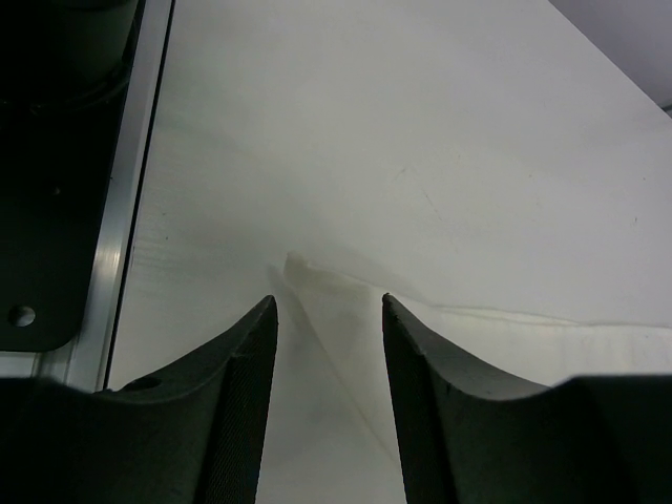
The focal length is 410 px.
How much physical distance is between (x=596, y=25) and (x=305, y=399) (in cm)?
53.3

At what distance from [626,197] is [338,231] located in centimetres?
37.5

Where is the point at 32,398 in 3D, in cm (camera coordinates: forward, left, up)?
(3.6, 2.7, -1.3)

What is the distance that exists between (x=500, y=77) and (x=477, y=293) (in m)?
0.18

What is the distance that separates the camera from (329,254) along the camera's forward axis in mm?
194

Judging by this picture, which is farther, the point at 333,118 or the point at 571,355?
the point at 571,355

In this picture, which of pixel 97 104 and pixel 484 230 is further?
pixel 484 230

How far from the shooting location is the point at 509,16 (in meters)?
0.35

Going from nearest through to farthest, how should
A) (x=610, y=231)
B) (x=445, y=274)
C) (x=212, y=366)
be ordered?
(x=212, y=366) → (x=445, y=274) → (x=610, y=231)

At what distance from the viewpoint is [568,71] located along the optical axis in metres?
0.40

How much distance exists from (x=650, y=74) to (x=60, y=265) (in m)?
0.69

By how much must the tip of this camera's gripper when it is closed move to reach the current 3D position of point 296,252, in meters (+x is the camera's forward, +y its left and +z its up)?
(0.036, 0.015, 0.021)

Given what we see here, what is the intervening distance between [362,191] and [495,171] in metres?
0.13

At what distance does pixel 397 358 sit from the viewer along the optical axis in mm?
126

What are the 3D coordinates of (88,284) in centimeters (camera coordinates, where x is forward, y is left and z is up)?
(12.7, 7.6, -1.0)

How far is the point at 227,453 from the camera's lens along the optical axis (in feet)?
0.28

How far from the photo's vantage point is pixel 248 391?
10.3cm

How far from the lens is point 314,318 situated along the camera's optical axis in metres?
0.18

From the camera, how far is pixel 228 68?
183 mm

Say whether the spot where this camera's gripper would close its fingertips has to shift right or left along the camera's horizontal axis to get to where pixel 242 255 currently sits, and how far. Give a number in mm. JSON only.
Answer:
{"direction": "left", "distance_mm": 36}

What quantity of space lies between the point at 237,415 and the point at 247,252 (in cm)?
8.8

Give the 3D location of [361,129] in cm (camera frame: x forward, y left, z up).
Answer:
(22.3, -1.5, 6.7)

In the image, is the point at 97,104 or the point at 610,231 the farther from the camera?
the point at 610,231

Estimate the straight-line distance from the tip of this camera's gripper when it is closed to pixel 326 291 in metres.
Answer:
0.04

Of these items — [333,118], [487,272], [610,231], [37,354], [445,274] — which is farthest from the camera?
[610,231]

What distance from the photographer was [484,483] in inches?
2.35

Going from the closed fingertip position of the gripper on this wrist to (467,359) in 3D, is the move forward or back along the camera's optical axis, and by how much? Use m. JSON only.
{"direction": "back", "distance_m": 0.054}
